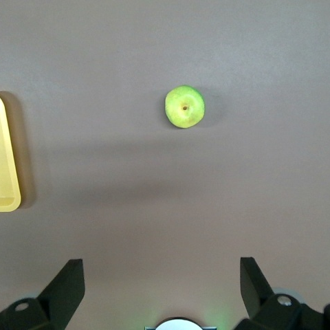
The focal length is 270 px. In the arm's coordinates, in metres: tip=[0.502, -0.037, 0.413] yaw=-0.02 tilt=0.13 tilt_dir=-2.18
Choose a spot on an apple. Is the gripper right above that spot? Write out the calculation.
Apple: at (185, 106)
Spot straight below the gripper: (187, 150)
Error right in the image ≈ 0.000 m
Error up in the image ≈ 0.091 m
Image right, in the arm's axes = (cos(yaw), sin(yaw)) = (cos(-0.02), sin(-0.02)) = (1.000, -0.020)
Image up, in the arm's axes = (-sin(yaw), cos(yaw)) = (0.020, 1.000)
Move = error right × image right + error up × image up = 0.000 × (1.000, -0.020) + 0.091 × (0.020, 1.000) = (0.002, 0.091) m
New position = tip + move = (0.502, -0.037) + (0.002, 0.091) = (0.504, 0.054) m
Distance to move = √(0.002² + 0.091²) = 0.091 m
Lined up (within 0.02 m)? 0.091 ≥ 0.02, so no
